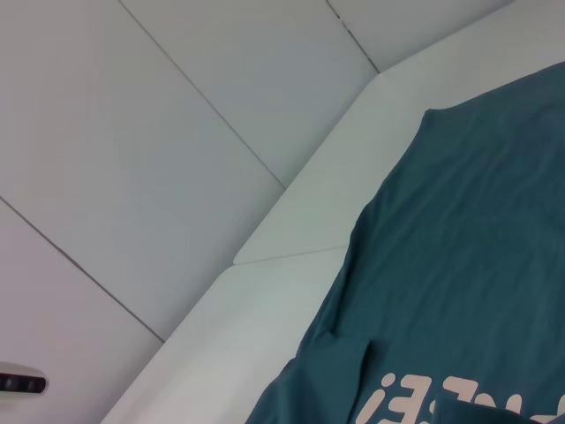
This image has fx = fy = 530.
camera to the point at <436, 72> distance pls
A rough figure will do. It's roughly 96 centimeters from the lens.
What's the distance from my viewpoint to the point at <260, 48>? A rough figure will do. About 109 centimeters.
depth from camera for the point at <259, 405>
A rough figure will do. Around 52 centimeters.
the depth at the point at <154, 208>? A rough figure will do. About 95 centimeters from the camera.
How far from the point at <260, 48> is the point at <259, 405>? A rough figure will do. It's about 77 centimeters.
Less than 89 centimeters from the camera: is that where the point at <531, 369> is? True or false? true
